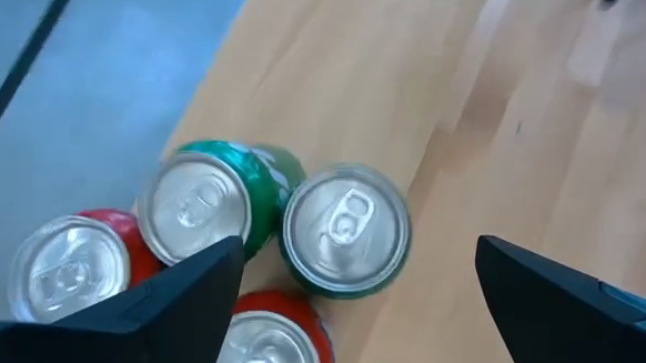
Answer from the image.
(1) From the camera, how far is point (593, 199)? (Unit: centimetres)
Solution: about 42.0 centimetres
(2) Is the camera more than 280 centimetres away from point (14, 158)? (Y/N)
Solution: N
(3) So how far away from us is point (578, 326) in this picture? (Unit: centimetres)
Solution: about 6.7 centimetres
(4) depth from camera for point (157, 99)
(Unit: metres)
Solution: about 1.358 metres
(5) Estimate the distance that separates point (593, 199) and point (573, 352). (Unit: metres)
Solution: about 0.444 metres
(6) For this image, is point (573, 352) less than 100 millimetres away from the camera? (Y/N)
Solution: Y
